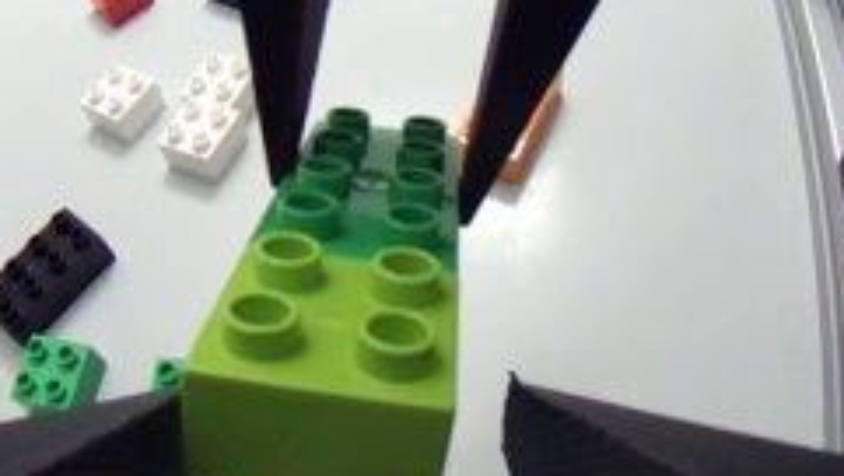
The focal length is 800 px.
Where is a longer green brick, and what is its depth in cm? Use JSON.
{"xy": [320, 372], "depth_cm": 9.0}
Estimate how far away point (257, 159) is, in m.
0.391
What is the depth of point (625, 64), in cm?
39.1
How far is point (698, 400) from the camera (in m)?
0.286
